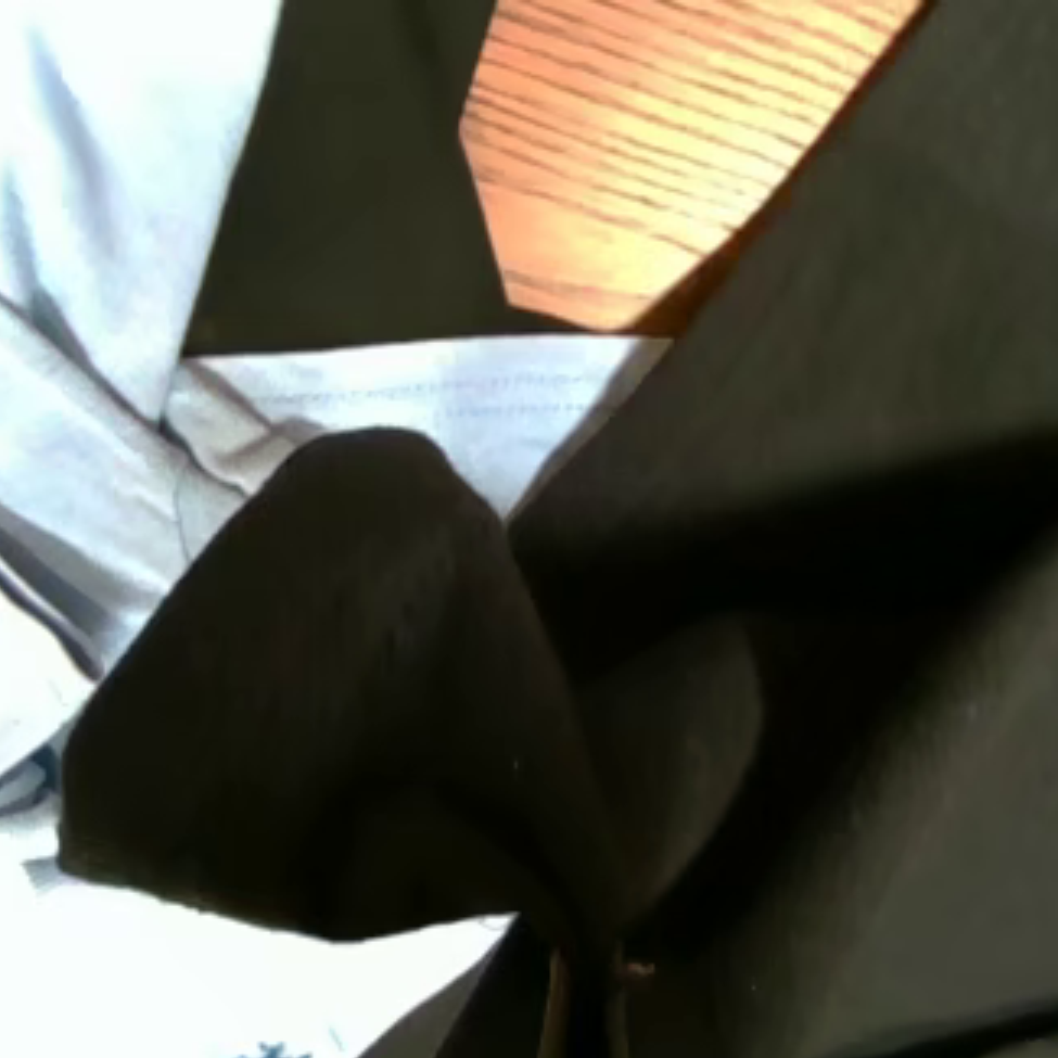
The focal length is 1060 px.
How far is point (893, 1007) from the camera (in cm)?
29.5
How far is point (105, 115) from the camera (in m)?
0.202
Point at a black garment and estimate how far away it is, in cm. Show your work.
Location: (1020, 668)
Endpoints: (844, 122), (844, 1053)
Size in pixels = 1053 − 122 = 931 px
Real size ≈ 24.3 cm
Distance = focal length × real size / size in pixels = 1060 × 24.3 / 931 = 27.7 cm
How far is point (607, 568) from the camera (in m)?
0.243
